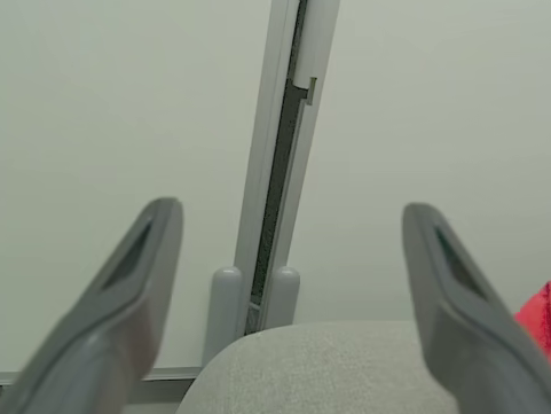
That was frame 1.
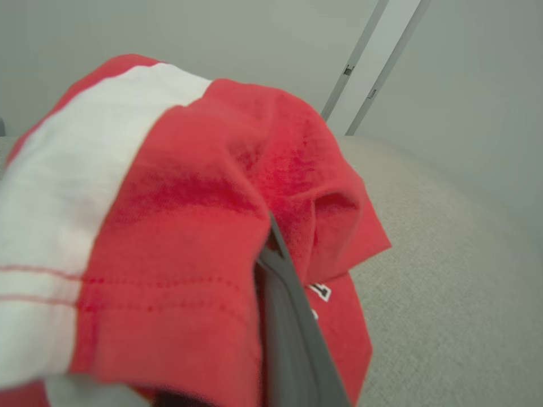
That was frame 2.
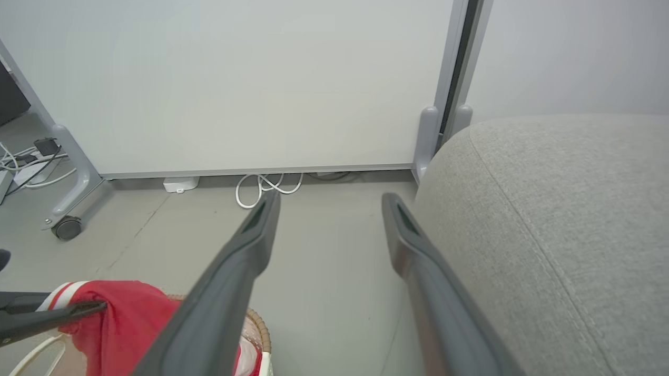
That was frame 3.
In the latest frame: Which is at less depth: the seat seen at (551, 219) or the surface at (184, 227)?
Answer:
The seat seen at (551, 219)
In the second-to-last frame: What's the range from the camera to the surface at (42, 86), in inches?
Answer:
Roughly 17.3 inches
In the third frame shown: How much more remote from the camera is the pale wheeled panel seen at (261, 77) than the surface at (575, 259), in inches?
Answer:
Roughly 15.6 inches
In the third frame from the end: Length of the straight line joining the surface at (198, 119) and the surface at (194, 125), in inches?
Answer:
Roughly 0.3 inches
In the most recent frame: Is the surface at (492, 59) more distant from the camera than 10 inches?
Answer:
Yes
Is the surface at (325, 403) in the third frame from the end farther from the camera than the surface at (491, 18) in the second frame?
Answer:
No
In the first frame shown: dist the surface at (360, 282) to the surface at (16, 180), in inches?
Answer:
Roughly 18.2 inches
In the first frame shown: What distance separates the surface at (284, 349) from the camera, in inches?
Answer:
Roughly 17.2 inches
